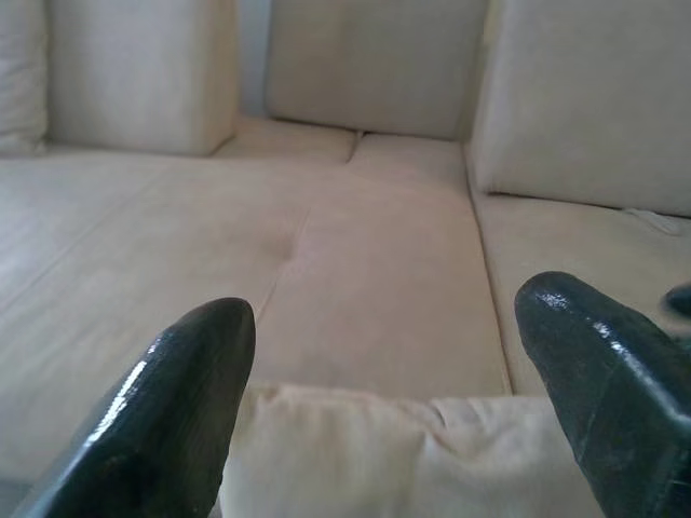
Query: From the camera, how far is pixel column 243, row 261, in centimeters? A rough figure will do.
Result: 57 cm
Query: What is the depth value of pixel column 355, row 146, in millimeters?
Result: 1020 mm
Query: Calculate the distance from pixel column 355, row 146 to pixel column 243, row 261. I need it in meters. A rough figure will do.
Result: 0.55 m
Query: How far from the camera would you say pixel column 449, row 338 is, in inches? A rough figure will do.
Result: 19 in
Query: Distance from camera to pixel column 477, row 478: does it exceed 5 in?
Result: yes
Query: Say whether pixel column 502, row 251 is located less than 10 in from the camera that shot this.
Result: no
